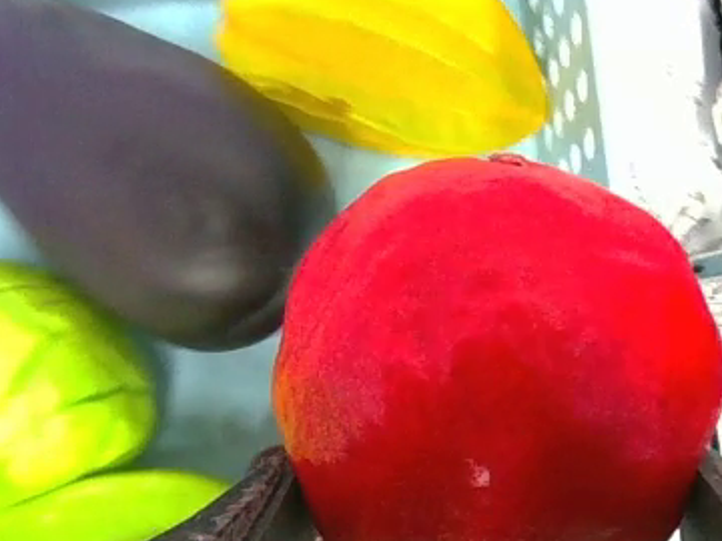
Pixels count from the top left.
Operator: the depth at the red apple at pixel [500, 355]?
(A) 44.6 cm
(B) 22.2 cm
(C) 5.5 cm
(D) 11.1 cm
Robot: D
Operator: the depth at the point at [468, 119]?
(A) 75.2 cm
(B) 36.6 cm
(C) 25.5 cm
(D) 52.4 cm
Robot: C
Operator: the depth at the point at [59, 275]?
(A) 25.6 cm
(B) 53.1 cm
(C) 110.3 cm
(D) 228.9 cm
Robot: A
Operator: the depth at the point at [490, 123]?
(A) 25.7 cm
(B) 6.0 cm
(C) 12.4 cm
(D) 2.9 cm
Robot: A
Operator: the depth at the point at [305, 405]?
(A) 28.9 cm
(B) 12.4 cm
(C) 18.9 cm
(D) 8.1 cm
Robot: B
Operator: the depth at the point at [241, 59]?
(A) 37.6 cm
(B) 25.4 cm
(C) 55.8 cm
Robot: B
